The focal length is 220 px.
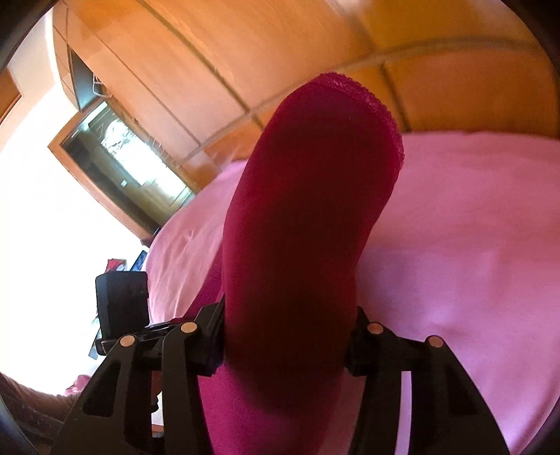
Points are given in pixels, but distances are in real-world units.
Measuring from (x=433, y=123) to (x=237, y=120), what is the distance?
49.8 centimetres

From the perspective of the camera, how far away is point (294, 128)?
9.5 centimetres

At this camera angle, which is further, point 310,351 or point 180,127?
point 180,127

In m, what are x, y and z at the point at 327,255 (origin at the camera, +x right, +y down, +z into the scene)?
(0.020, 0.008, 0.089)

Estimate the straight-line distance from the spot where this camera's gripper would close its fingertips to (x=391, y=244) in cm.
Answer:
18.1

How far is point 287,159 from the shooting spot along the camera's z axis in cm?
9.4

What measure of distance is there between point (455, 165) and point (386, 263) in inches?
7.77

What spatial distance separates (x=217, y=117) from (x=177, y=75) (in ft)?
0.67

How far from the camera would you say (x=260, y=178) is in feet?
0.32

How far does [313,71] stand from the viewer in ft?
1.03

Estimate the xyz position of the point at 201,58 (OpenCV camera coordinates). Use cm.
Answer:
(-20.2, -45.4, 38.7)

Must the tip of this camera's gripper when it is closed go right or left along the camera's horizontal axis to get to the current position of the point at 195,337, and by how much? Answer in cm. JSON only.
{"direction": "left", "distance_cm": 3.6}

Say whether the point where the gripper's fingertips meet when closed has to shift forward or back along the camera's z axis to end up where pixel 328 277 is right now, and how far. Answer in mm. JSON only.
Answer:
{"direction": "back", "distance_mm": 42}

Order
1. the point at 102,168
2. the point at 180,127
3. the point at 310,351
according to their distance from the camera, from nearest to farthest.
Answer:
the point at 310,351, the point at 180,127, the point at 102,168

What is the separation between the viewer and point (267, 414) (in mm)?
81

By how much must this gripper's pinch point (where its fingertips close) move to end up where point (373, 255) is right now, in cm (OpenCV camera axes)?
(11.5, -1.2, 12.3)

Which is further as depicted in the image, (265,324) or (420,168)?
(420,168)

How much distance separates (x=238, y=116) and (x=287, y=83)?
216 mm

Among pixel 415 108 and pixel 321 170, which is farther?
pixel 415 108

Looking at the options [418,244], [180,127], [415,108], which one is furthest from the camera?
[180,127]

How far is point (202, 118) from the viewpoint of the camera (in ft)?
2.01

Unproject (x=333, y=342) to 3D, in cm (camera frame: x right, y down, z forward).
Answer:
(2.2, 4.5, 8.1)

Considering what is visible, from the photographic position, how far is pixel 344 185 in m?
0.09

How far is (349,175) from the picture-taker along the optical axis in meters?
0.09

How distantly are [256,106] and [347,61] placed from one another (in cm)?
27.0

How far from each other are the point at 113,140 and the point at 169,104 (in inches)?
105.26

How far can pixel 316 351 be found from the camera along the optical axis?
0.08 m
